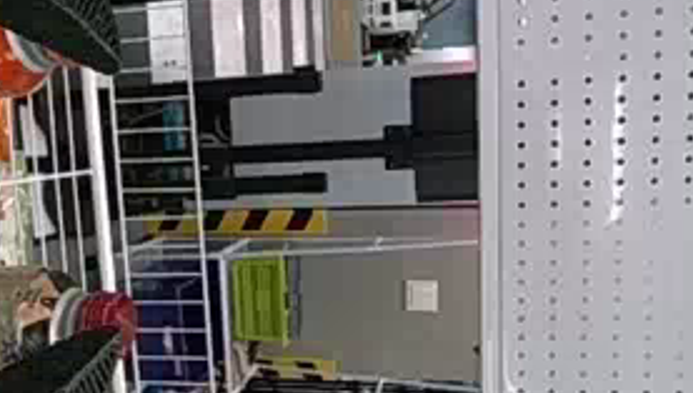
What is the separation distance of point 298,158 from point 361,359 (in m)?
1.136

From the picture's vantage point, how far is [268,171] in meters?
2.251

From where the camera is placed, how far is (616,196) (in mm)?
429

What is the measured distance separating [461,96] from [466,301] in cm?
98.6

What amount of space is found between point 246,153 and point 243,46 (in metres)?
1.092

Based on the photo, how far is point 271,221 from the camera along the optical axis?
2179 mm

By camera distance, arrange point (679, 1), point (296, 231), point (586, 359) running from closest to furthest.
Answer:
point (679, 1) → point (586, 359) → point (296, 231)

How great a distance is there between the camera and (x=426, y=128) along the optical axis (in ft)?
4.585

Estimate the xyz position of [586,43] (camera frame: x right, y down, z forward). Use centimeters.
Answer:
(18.2, -11.6, 41.5)

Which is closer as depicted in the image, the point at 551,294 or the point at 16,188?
the point at 551,294

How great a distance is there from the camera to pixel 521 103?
43.2 cm

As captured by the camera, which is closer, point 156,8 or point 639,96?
point 639,96

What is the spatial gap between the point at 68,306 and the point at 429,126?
1.190m

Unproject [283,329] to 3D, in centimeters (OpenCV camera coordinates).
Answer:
(-21.9, 46.3, 188.3)

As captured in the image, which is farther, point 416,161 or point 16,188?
point 416,161

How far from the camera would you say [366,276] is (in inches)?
85.97

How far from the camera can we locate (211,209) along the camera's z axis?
226.2 cm

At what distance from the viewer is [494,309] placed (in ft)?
1.489

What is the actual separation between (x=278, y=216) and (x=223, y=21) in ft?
2.685

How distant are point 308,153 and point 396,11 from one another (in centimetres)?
264.6

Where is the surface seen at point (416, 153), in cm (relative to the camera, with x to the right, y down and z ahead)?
(17.1, -10.4, 134.0)

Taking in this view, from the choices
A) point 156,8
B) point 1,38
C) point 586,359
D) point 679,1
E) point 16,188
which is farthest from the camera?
point 156,8

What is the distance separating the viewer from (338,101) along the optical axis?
2.161 m
